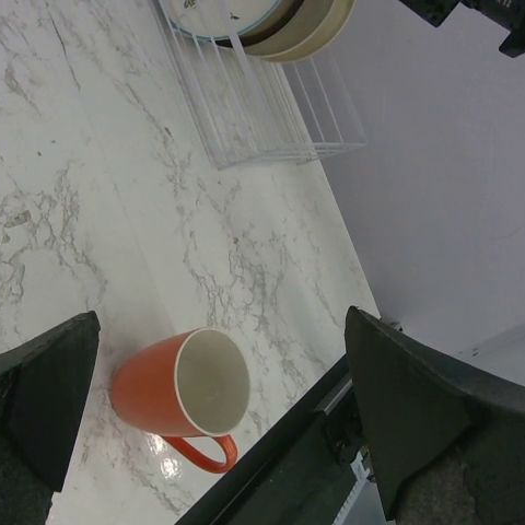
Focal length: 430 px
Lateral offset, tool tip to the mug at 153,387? 5.1 centimeters left
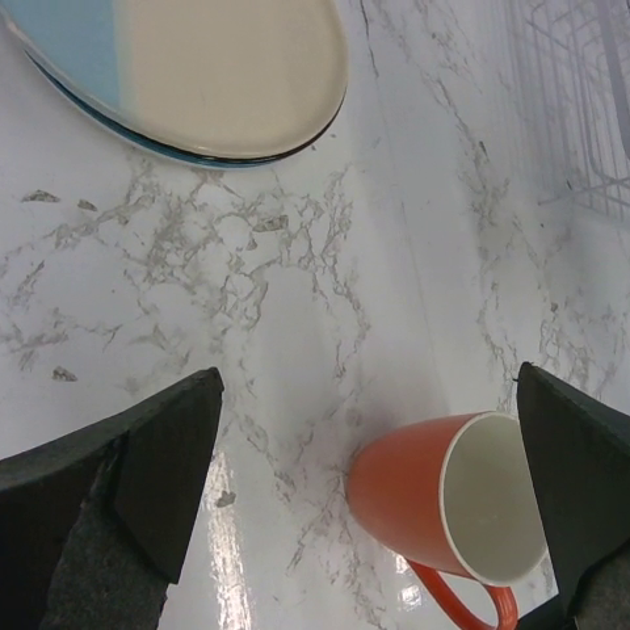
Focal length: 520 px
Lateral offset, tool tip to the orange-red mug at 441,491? 3.3 centimeters right
